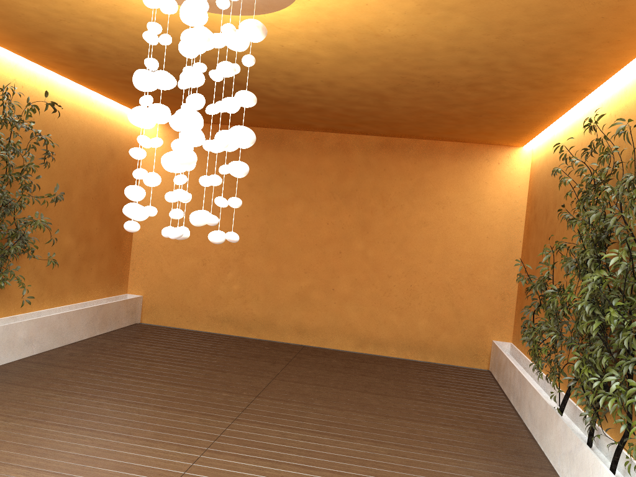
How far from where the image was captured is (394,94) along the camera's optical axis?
531cm

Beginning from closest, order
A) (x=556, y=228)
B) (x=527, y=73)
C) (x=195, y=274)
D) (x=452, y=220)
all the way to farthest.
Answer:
1. (x=527, y=73)
2. (x=556, y=228)
3. (x=452, y=220)
4. (x=195, y=274)

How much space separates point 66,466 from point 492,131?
5483 millimetres

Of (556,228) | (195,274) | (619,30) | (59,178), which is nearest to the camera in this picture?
(619,30)

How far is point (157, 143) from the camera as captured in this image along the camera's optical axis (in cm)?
314

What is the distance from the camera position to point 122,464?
3.49m

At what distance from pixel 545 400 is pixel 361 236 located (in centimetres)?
358

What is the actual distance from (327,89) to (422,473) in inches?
138

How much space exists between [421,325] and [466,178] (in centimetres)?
208

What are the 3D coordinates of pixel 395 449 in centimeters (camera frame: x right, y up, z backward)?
(59, -161, -421)

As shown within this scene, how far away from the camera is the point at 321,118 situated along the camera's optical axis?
6.79m

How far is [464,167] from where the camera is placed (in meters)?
7.42

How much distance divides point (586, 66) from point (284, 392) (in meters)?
3.82

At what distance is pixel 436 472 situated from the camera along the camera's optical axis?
3.86 m

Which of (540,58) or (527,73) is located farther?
(527,73)

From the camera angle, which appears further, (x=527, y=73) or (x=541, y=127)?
(x=541, y=127)

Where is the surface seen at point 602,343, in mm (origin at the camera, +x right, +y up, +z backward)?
(1739, -639, -3363)

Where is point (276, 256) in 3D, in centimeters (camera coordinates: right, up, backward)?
(-60, -25, -782)

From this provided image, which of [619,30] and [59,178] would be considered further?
[59,178]

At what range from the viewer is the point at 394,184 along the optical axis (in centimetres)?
756

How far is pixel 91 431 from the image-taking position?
13.0 feet

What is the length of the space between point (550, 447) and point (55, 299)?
5.44m

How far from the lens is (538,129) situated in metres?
6.19
